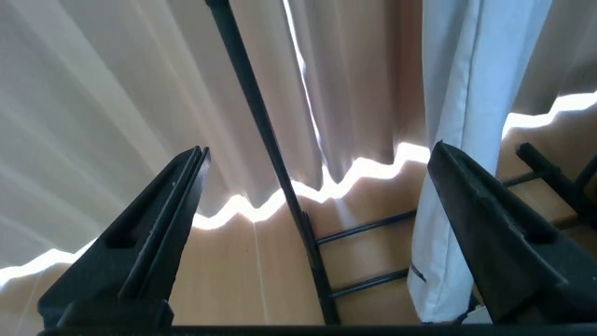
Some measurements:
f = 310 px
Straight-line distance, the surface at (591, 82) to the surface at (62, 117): 53.7 inches.
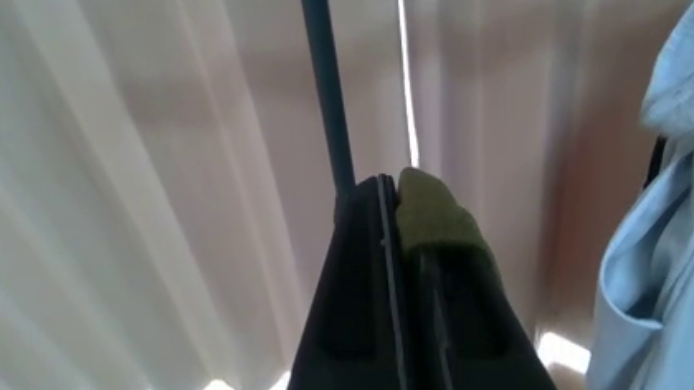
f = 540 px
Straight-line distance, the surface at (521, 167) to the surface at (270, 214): 15.5 inches.
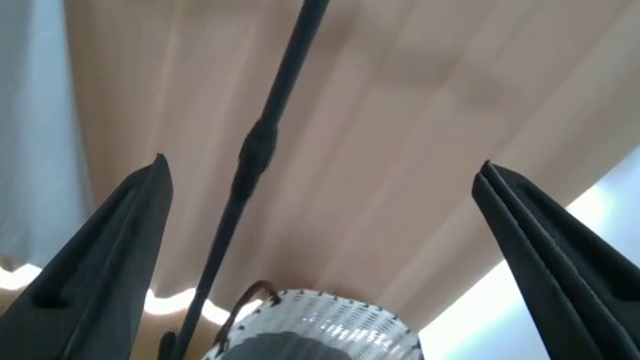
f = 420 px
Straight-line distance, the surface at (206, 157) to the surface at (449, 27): 18.1 inches.
